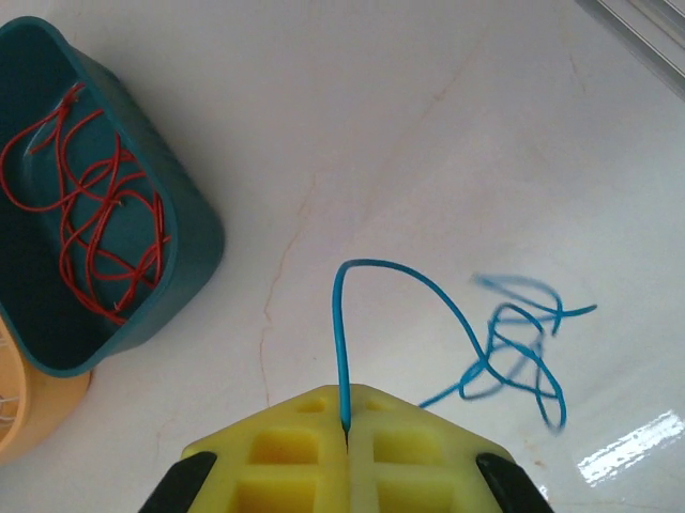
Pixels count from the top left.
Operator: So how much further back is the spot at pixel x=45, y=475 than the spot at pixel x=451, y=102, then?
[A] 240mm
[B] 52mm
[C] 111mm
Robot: [C] 111mm
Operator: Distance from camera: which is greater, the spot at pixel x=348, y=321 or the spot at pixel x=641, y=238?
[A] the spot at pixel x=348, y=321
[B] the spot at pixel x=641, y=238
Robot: [A] the spot at pixel x=348, y=321
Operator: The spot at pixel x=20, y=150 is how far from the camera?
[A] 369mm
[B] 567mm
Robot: [A] 369mm
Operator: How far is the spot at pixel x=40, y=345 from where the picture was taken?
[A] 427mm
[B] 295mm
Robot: [B] 295mm
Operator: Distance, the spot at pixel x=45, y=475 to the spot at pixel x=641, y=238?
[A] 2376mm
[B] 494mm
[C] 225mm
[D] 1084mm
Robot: [B] 494mm
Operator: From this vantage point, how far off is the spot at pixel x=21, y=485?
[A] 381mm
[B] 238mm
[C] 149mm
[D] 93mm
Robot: [A] 381mm
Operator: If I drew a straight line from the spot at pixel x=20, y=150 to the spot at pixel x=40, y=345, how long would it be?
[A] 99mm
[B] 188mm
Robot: [B] 188mm
